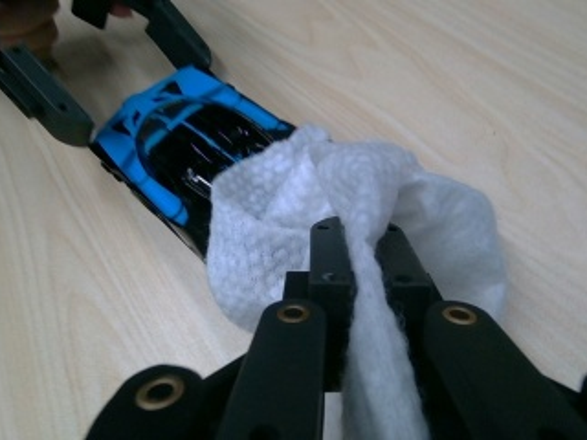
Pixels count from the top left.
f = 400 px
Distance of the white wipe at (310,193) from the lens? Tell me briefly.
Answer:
From the lens, the white wipe at (310,193) is about 120 mm away.
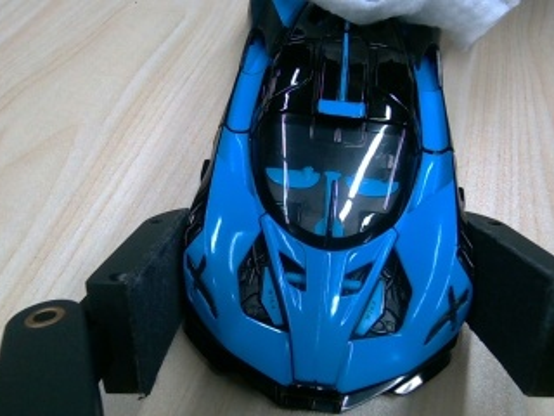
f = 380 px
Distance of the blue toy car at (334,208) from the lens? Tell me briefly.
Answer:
From the lens, the blue toy car at (334,208) is about 79 mm away.
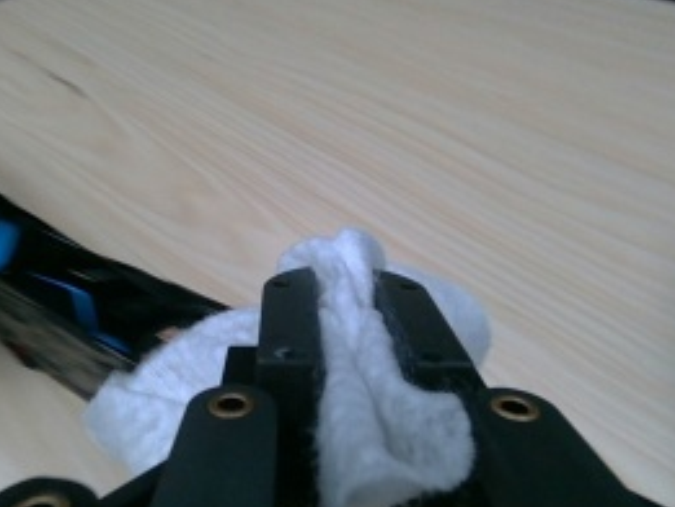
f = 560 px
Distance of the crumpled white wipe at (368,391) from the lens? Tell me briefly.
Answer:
From the lens, the crumpled white wipe at (368,391) is about 81 mm away.
